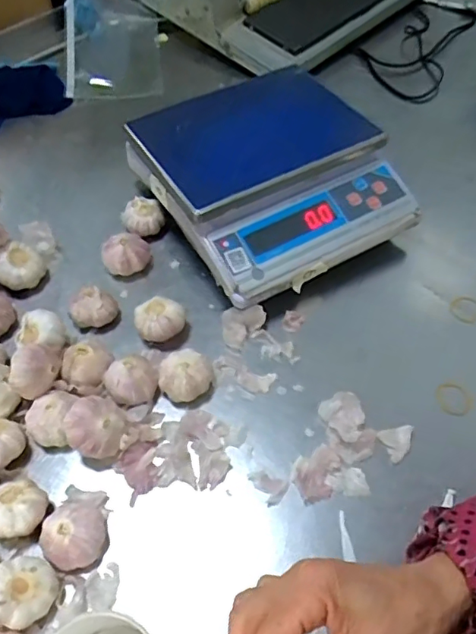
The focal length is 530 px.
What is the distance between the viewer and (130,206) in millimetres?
735

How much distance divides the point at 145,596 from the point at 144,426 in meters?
0.161

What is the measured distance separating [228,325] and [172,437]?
15.8 cm

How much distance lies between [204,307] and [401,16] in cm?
91.2

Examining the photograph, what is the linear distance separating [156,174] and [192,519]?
41.4cm

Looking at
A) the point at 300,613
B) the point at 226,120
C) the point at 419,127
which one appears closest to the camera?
the point at 300,613

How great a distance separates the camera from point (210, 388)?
0.596 meters

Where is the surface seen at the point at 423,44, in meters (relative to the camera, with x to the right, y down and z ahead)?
(0.399, -0.585, 1.155)

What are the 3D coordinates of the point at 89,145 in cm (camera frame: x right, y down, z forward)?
(-24.0, -27.8, 87.1)

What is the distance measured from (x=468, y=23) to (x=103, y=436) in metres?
1.192

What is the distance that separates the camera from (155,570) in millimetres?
490

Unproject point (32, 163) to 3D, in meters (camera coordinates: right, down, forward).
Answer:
(-0.326, -0.243, 0.851)

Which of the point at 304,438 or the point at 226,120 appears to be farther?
the point at 226,120

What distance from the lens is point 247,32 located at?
100.9 cm

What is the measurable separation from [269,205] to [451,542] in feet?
1.420

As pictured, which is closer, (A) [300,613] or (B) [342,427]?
(A) [300,613]

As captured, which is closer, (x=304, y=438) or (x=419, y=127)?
(x=304, y=438)

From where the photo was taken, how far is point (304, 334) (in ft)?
2.107

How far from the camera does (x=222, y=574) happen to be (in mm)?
490

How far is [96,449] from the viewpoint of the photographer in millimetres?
520

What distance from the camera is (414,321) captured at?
0.660 meters

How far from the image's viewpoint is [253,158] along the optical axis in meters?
0.843

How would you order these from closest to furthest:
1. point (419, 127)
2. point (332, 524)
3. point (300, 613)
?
point (300, 613), point (332, 524), point (419, 127)
